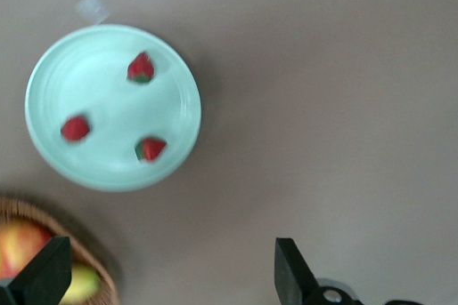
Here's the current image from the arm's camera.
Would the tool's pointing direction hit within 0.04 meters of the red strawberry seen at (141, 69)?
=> nope
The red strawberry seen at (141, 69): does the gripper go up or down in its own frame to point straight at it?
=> up
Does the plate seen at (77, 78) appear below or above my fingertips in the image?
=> above
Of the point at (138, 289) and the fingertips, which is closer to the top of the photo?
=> the fingertips
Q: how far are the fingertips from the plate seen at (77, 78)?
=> approx 286 millimeters
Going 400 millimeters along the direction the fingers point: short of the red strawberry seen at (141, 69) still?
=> nope
